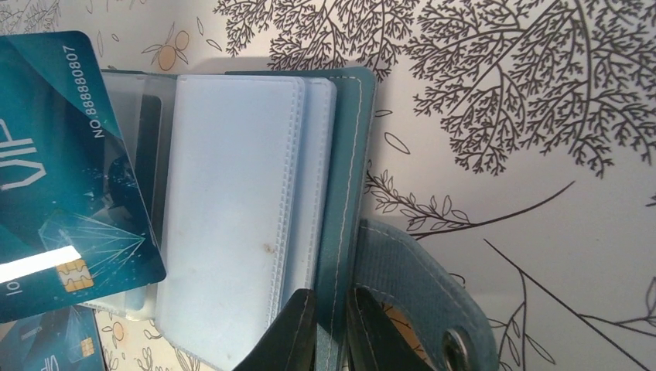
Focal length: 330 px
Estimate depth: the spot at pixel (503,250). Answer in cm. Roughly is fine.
8 cm
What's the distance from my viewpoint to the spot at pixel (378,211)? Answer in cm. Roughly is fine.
9 cm
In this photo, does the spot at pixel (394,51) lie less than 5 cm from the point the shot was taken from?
no
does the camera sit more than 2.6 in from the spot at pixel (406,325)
yes
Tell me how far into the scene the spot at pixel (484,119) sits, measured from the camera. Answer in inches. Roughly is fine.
3 in
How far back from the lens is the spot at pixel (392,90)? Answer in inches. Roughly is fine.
4 in
